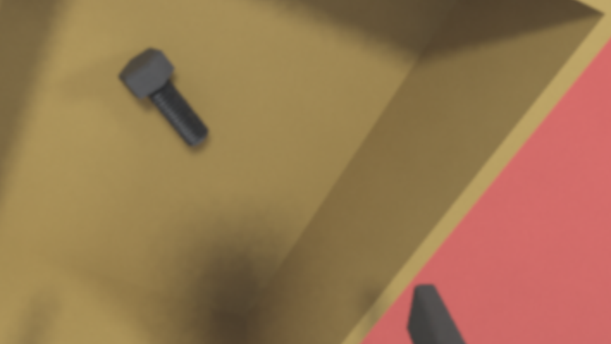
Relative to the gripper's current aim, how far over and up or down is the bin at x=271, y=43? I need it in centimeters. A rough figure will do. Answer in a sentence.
Aligning the claw with the bin in the end effector's frame takes 3cm to the right and 2cm up.
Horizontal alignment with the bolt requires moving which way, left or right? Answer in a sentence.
The lateral correction needed for the bolt is to the left.
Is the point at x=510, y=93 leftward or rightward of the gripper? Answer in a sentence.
With the gripper as reference, the point at x=510, y=93 sits to the right.
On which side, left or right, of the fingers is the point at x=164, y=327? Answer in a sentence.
To grasp the point at x=164, y=327, the jaws have to slide left.
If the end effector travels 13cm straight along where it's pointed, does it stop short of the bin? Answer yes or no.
no
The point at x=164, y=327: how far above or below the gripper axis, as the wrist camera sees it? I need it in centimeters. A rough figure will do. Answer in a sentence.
Measured in the wrist cam image, the point at x=164, y=327's vertical distance from the end effector's aim line is 10cm down.
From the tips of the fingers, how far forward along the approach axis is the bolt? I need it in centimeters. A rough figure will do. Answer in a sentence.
Counting only the direction the gripper points, the bolt is ahead of the jaw tips by 8cm.
